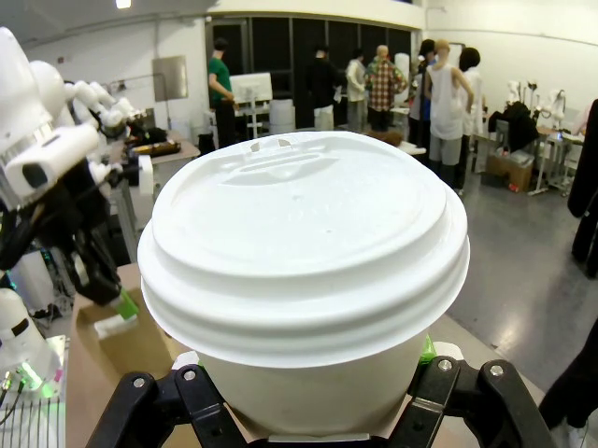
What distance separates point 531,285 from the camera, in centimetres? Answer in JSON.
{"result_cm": 210.0}
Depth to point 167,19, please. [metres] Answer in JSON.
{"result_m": 4.932}
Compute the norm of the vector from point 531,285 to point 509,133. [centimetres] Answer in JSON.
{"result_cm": 231.1}
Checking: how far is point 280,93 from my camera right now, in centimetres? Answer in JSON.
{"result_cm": 621.1}
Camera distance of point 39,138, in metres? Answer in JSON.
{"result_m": 0.236}
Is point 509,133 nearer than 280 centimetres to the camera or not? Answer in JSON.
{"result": false}
